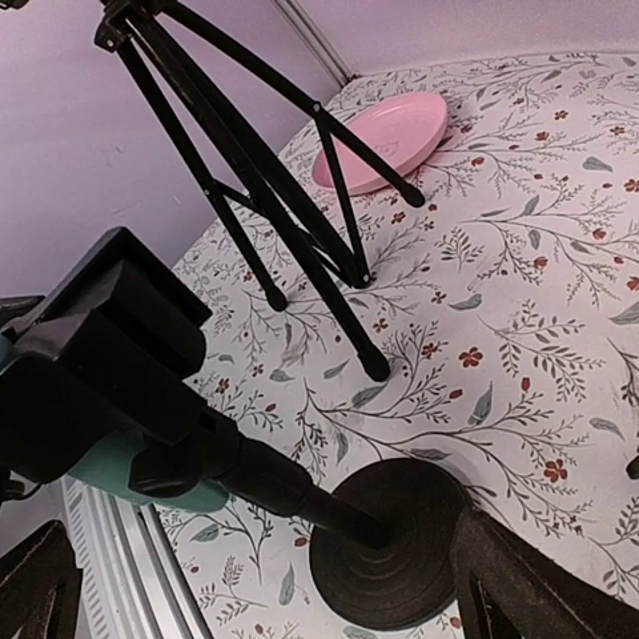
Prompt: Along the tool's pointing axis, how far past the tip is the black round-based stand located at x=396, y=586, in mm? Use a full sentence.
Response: The along-axis distance from the fingertips to the black round-based stand located at x=396, y=586 works out to 66 mm.

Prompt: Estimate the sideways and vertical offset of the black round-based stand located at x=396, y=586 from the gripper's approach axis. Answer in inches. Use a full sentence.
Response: In the tool frame, pointing the fingers straight at the black round-based stand located at x=396, y=586 calls for a shift of 2.9 in to the right and 5.4 in down.

